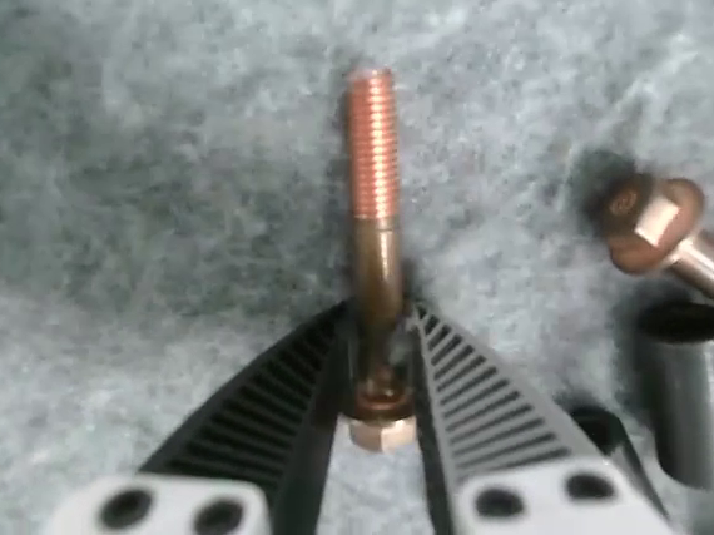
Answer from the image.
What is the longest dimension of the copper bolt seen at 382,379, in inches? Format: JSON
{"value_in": 2.7}
